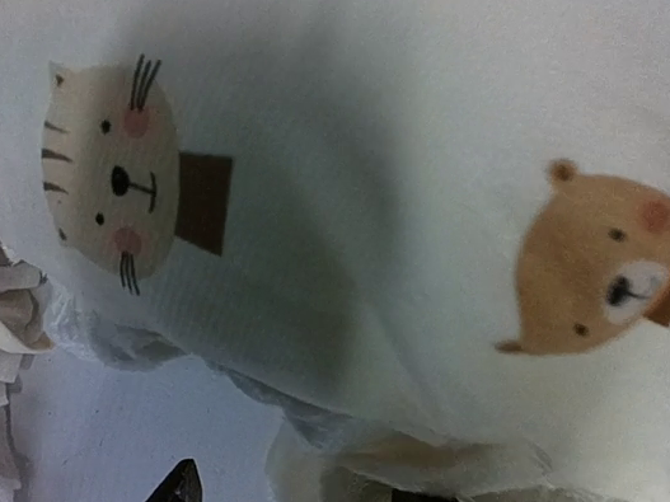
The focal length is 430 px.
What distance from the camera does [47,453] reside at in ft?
0.474

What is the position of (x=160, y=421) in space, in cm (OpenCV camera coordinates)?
(-7.1, 7.0, 15.9)

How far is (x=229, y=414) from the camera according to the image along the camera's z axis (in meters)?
0.164

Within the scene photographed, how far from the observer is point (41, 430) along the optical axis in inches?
5.82

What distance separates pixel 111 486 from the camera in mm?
145

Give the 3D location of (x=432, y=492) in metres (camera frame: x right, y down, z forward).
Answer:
(0.020, 0.047, 0.074)

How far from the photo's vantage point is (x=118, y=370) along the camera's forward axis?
0.538 ft

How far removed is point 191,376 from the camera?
6.61 inches

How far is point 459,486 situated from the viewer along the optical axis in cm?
6.8

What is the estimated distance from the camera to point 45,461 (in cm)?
14.3

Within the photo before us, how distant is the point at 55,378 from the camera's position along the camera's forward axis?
0.158m

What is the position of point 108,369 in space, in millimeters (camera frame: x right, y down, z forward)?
(-97, 51, 163)
